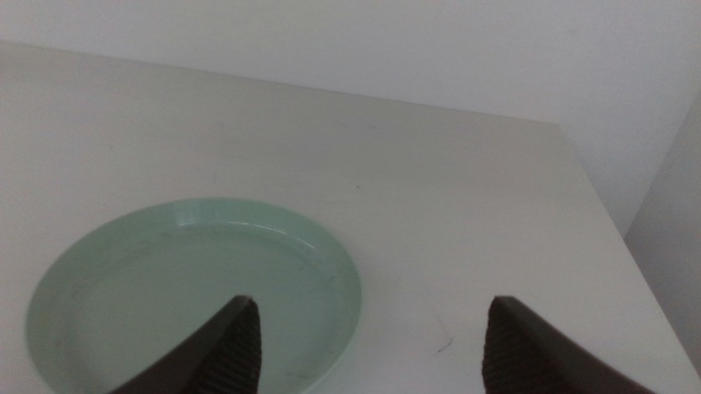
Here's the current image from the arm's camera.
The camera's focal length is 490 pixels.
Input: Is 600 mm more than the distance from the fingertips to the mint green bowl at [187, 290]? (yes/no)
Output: Yes
